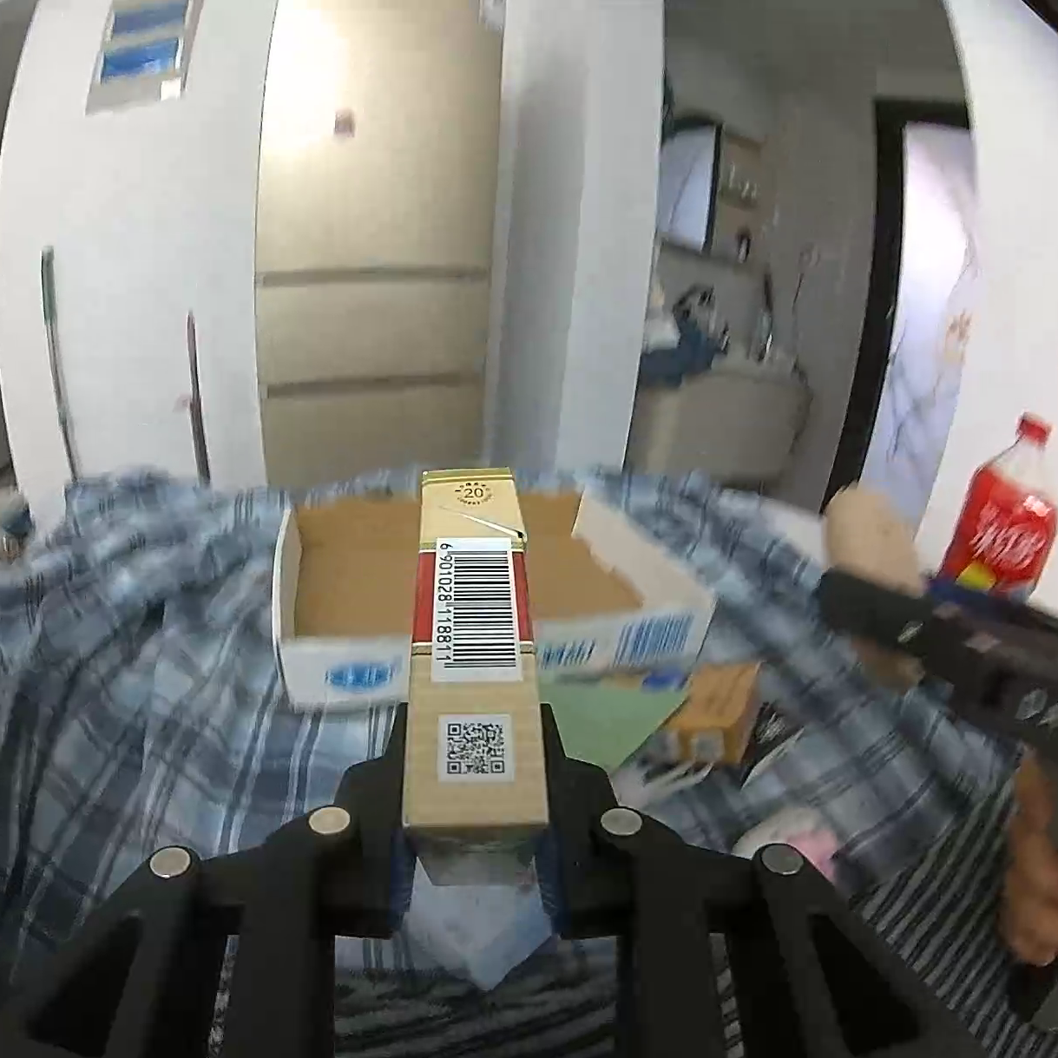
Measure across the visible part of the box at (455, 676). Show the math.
Actual size ≈ 2.2 cm
Endpoints: (410, 676), (535, 676)
Size in pixels = 535 − 410 = 125 px
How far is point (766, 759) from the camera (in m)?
0.222
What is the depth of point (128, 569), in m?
0.318
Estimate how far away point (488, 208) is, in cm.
97.2
